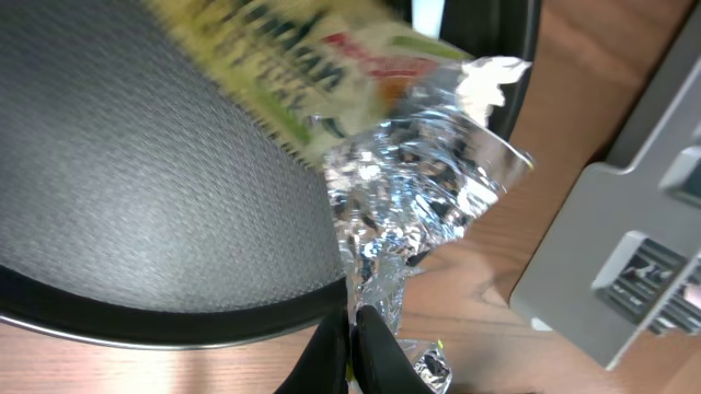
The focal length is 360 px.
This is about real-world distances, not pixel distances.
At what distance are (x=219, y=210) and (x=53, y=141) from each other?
3.50 inches

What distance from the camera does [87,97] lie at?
174 mm

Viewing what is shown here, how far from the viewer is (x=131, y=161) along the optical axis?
193 mm

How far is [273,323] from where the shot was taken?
10.30 inches

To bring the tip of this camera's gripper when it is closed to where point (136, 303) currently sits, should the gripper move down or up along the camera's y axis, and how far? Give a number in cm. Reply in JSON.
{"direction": "down", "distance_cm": 3.6}

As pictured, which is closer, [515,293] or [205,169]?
[205,169]

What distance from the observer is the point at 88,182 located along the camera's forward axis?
19.0 cm

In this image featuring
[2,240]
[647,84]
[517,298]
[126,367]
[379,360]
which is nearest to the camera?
[379,360]

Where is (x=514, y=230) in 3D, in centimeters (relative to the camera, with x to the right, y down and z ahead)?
(14.7, 3.0, 32.4)

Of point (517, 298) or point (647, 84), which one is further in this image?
point (517, 298)

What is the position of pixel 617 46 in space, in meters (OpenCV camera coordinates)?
(0.199, -0.114, 0.265)

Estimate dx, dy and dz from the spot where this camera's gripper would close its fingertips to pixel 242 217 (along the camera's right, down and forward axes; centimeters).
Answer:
(-7.0, -2.1, 13.3)

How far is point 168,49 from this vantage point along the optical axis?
0.575ft

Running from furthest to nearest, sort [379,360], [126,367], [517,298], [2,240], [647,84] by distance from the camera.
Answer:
[517,298] > [647,84] > [126,367] > [2,240] > [379,360]

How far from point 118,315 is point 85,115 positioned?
0.128 m

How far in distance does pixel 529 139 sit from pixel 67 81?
0.978ft

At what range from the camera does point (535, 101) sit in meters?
0.264

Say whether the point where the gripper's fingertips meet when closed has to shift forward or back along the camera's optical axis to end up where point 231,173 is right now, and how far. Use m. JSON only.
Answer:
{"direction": "forward", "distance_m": 0.119}

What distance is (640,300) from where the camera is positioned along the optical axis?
269mm

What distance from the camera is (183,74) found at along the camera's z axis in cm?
18.2

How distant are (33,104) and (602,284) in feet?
1.316

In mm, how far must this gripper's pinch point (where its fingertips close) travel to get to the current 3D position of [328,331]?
21

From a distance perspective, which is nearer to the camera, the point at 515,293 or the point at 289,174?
the point at 289,174

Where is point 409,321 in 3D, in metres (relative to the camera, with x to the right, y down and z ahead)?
(0.053, 0.117, 0.334)

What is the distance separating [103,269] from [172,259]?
3.9 cm

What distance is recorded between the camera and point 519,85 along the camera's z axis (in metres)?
0.227

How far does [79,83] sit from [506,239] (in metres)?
0.328
